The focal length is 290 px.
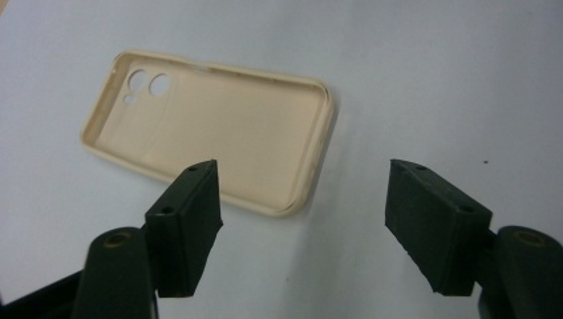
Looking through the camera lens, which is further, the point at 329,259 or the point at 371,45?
the point at 371,45

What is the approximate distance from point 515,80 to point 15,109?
366 mm

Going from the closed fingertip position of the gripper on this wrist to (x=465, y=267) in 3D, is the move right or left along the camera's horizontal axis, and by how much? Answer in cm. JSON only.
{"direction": "right", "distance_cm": 3.5}

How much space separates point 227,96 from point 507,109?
0.158 metres

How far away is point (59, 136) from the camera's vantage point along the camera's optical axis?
225mm

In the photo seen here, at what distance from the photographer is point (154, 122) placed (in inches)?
7.95

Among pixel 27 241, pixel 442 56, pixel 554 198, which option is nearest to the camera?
pixel 554 198

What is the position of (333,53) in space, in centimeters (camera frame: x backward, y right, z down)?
(-17.8, 3.3, -6.6)

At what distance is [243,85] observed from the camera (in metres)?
0.190

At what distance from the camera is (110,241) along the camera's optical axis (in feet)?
0.207

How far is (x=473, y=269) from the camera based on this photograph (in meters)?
0.069

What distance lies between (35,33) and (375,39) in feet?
1.005

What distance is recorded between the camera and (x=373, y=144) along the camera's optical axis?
15.7 centimetres

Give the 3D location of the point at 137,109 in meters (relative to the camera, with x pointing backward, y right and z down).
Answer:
(-0.209, -0.105, -0.037)

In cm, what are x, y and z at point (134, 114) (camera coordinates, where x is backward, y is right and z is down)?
(-20.9, -10.7, -3.3)

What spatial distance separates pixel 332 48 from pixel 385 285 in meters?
0.137

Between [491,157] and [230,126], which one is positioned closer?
[491,157]

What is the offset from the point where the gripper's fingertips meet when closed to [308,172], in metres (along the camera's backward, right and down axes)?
(-0.049, 0.006, -0.001)

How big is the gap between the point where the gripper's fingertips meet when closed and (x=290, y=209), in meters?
0.050

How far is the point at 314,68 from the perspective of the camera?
17.9 centimetres

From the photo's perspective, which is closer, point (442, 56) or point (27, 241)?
point (442, 56)

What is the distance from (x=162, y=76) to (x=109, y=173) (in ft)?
0.259

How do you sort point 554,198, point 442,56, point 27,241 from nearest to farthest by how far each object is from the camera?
point 554,198 < point 442,56 < point 27,241

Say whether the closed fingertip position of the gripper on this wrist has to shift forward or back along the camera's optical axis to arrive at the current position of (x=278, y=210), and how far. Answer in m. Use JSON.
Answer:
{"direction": "forward", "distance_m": 0.046}

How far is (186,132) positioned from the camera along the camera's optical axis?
7.58 inches

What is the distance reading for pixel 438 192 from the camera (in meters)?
0.076

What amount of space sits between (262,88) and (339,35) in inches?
2.31
